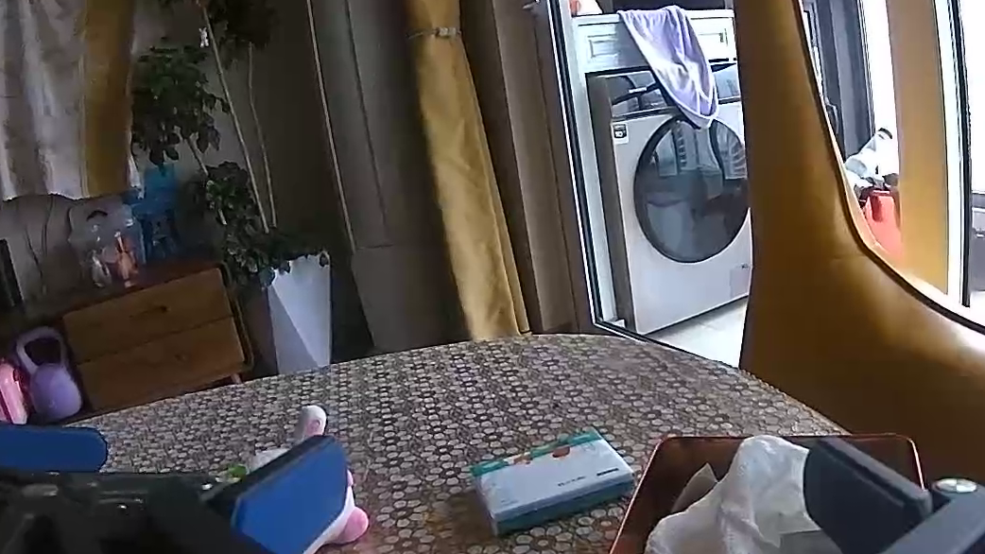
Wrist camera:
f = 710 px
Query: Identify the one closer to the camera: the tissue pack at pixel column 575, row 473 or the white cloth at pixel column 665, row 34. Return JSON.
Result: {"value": "tissue pack"}
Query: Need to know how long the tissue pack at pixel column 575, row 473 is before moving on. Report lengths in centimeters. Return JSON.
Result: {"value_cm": 11.4}
